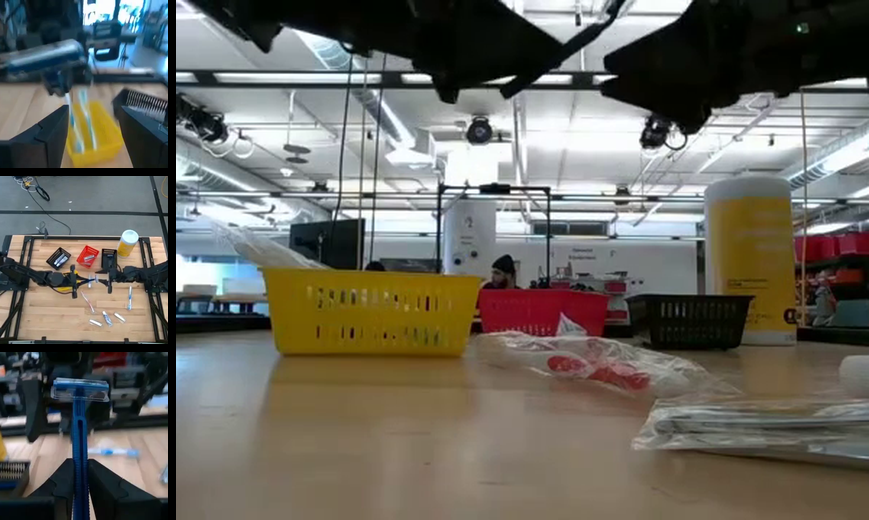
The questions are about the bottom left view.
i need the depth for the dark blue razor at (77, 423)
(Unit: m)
I'd say 0.102 m.
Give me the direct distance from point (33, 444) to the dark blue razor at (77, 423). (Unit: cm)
I get 45.9 cm.
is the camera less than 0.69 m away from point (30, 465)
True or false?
true
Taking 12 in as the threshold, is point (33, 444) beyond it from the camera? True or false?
true
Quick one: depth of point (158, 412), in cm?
Point (158, 412) sits about 61.5 cm away.
